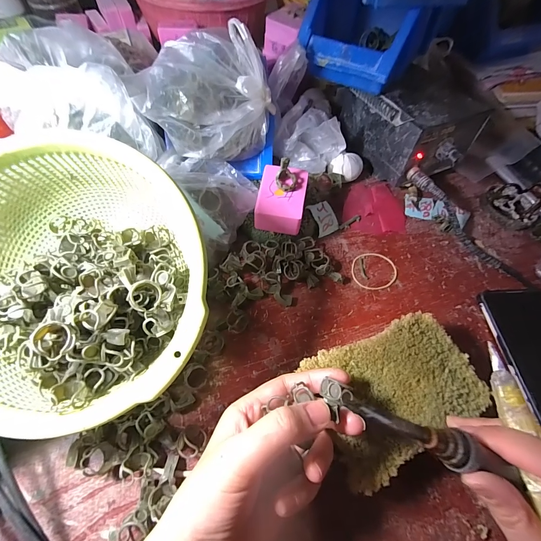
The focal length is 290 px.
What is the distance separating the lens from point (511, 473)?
0.578 feet

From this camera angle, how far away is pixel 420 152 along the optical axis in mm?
342

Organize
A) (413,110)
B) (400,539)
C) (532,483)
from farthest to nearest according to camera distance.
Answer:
1. (413,110)
2. (400,539)
3. (532,483)

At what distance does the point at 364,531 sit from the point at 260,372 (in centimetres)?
13.7

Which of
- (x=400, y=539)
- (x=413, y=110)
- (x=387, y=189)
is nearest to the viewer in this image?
(x=400, y=539)

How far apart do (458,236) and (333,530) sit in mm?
324

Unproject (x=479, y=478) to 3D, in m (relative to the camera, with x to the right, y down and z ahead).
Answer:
(0.119, 0.118, 0.163)

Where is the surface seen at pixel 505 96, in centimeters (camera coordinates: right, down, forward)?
(35.7, -26.5, 43.5)

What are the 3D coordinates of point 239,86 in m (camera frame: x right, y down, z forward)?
(-0.031, -0.182, 0.284)

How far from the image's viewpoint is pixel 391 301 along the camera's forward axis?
307 millimetres

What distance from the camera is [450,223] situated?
342 mm

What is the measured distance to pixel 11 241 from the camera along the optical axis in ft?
0.791

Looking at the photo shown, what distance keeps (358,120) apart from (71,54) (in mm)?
330

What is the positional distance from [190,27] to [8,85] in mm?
290

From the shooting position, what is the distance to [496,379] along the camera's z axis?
0.193 m

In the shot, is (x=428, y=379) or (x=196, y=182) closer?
(x=428, y=379)

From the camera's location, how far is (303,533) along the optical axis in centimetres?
21.2

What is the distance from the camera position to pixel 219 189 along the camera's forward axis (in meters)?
0.289

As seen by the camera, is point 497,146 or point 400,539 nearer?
point 400,539

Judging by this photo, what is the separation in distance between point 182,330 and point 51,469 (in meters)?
0.164

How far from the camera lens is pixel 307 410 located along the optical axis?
0.546 ft

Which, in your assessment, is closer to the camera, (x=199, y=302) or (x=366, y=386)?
(x=199, y=302)

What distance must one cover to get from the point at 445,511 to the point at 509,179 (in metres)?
0.394
